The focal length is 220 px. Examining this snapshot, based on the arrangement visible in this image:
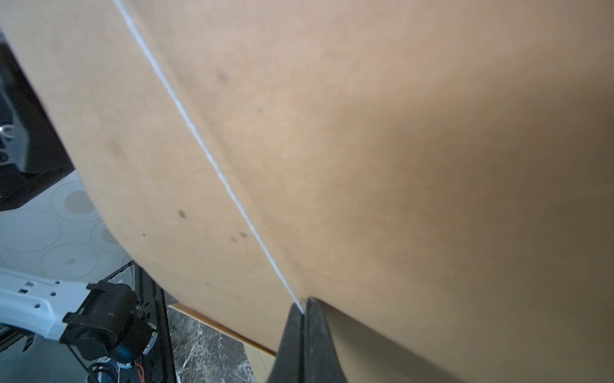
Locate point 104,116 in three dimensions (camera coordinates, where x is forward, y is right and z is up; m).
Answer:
(0.077, -0.073, 0.025)

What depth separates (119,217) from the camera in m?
0.123

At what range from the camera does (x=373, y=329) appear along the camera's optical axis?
8.1 cm

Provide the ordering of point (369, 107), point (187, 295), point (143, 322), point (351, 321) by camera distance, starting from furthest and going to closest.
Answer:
point (143, 322) > point (187, 295) > point (351, 321) > point (369, 107)

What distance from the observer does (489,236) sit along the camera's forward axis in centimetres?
4.6

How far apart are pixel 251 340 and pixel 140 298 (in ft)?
1.781

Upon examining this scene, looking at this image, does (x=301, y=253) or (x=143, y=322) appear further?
(x=143, y=322)

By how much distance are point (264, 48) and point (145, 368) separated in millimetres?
548

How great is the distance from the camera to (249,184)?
66 millimetres

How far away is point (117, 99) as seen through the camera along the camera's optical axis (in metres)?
0.070

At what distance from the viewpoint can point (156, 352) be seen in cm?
40.2

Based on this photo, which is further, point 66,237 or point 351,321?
point 66,237

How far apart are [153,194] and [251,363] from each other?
0.363m

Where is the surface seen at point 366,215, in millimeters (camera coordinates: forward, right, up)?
(55, 15, -6)

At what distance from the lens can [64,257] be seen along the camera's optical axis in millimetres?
555

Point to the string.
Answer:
(216, 165)

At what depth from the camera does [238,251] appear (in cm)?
9.1

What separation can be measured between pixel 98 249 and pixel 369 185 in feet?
2.666

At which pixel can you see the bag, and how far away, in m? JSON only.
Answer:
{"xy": [415, 165], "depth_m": 0.044}
